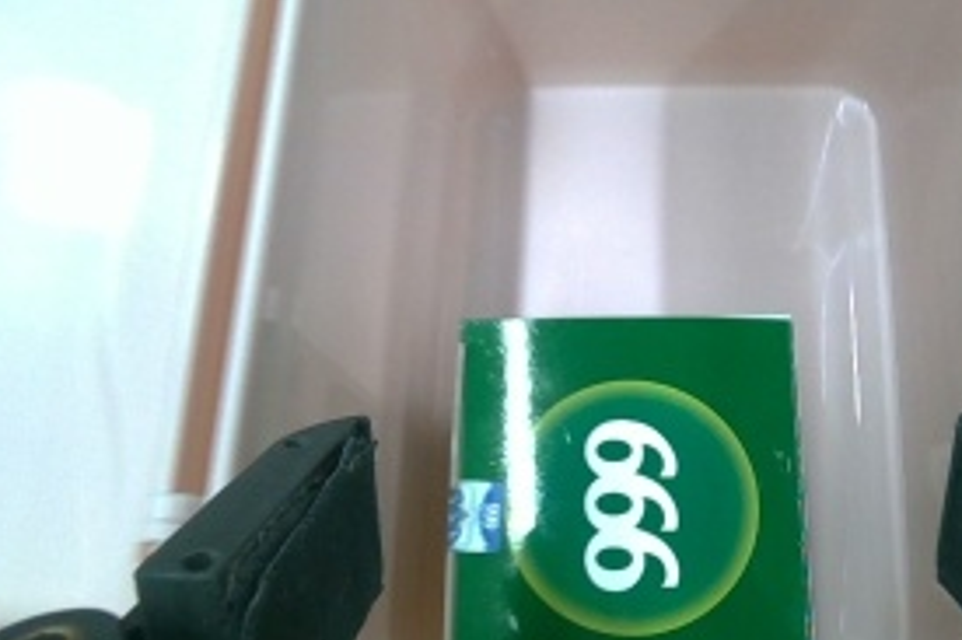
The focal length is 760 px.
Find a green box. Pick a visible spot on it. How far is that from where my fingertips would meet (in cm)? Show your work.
Where the fingertips would meet: pixel (645, 467), depth: about 11.4 cm
Green box: pixel (627, 603), depth: about 15.5 cm
Ahead = object depth - fingertip depth = 15.5 - 11.4 = 4.1 cm
Right of the fingertips: about 0.0 cm
Down from the fingertips: about 3.1 cm
Straight-line distance = sqrt(ahead^2 + right^2 + down^2) = sqrt(4.1^2 + 0.0^2 + 3.1^2) = 5.1 cm
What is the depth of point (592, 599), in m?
0.155
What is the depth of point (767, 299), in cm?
25.5
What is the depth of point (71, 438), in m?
0.154
